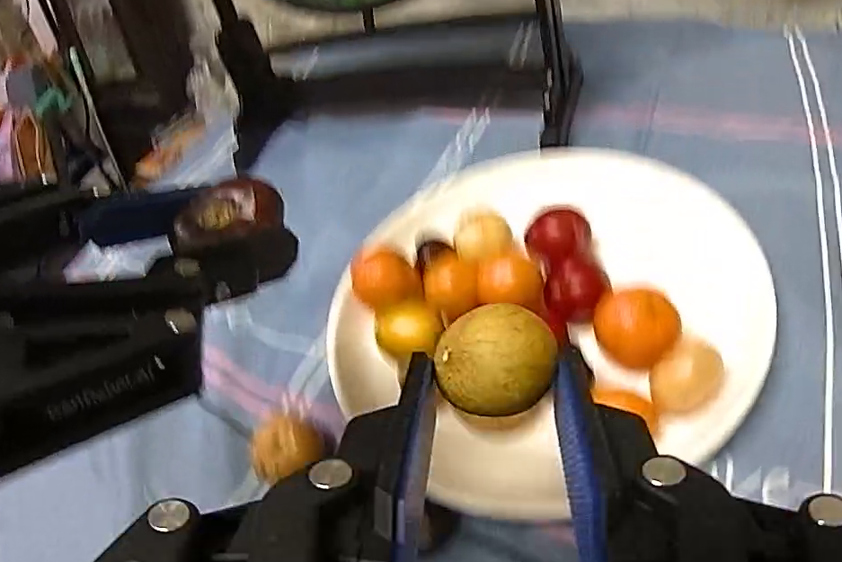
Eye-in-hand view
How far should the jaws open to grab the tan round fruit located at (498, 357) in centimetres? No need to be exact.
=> 3 centimeters
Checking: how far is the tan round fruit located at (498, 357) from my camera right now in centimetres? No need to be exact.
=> 11 centimeters
